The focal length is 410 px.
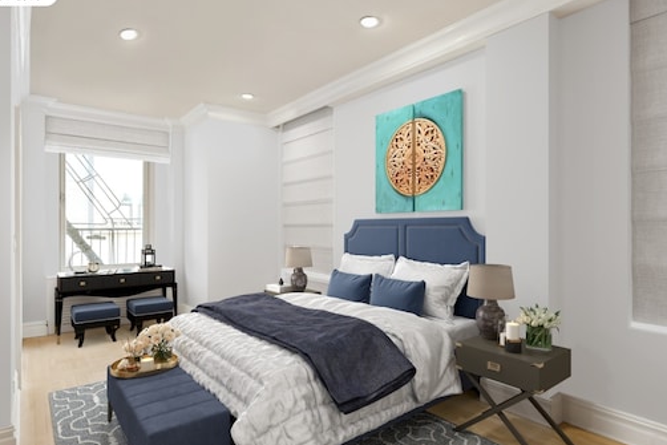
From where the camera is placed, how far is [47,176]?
5.27 metres

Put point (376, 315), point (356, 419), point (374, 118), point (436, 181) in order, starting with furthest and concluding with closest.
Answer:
point (374, 118) → point (436, 181) → point (376, 315) → point (356, 419)

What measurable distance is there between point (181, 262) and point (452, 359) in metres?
4.47

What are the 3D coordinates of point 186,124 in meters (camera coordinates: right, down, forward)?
(-2.09, -1.40, 5.93)

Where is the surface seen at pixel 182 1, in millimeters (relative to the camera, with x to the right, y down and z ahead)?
(-1058, -1547, 2953)

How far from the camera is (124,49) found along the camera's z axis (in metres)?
3.71

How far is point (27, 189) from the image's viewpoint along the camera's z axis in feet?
16.2

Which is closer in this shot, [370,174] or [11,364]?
[11,364]

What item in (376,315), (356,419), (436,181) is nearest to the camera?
(356,419)

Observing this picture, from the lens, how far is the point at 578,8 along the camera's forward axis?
108 inches

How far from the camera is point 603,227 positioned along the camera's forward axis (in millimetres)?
2585

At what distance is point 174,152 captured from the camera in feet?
19.9

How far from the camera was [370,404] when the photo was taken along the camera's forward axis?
2228mm

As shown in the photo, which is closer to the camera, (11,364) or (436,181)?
(11,364)

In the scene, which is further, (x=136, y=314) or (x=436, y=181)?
(x=136, y=314)

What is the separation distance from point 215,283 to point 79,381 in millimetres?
2013

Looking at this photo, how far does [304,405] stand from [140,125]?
5100 mm

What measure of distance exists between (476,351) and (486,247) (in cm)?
93

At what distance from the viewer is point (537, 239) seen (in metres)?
2.78

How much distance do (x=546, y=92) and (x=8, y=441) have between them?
395 cm

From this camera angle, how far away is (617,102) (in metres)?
2.56

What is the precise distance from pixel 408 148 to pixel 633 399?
100 inches

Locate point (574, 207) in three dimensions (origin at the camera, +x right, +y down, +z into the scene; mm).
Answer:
(1622, -95, 2728)
